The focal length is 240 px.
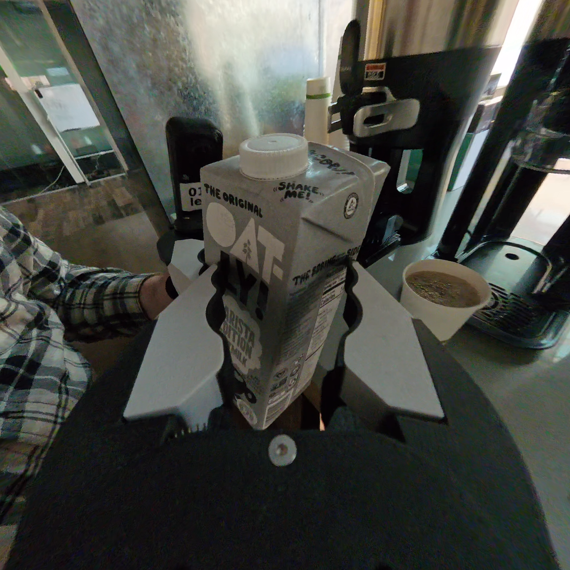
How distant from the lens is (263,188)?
105 millimetres

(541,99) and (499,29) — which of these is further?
(499,29)

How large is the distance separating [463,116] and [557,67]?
0.142m

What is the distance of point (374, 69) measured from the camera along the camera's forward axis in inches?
14.46

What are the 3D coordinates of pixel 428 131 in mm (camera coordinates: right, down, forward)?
(235, -251, 391)

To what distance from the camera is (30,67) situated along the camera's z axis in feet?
12.322

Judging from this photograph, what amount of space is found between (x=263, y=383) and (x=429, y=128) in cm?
46.4

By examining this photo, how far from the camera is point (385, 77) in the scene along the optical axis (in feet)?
1.183

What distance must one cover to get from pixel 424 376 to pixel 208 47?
0.936 meters

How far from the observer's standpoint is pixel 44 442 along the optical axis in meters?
0.239

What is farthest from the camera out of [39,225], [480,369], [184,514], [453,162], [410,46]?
[39,225]

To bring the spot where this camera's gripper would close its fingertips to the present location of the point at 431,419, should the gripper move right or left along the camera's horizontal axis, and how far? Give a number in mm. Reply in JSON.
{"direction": "right", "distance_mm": 36}

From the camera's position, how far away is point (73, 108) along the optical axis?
406.7cm

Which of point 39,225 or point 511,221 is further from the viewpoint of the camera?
point 39,225

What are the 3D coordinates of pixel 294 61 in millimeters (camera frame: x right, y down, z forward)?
(31, -755, 807)

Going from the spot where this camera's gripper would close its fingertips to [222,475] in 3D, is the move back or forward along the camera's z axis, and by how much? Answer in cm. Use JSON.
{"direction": "back", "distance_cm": 10.7}

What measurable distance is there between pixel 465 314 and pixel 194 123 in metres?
0.321

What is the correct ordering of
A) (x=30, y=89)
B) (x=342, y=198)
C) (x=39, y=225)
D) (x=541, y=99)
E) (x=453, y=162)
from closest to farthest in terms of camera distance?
(x=342, y=198) < (x=541, y=99) < (x=453, y=162) < (x=39, y=225) < (x=30, y=89)

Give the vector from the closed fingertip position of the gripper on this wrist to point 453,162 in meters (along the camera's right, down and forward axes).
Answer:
(0.317, -0.216, 0.298)

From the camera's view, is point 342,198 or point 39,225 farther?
point 39,225

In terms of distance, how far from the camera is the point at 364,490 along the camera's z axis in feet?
0.144

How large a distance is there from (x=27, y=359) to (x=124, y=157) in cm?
80.6

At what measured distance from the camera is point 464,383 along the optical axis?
68 mm

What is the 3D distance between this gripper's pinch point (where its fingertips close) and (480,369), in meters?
0.322

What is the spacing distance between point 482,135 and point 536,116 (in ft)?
1.780

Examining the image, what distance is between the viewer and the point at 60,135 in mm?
4195

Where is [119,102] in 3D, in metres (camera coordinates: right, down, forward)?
(-0.421, -0.465, 0.608)
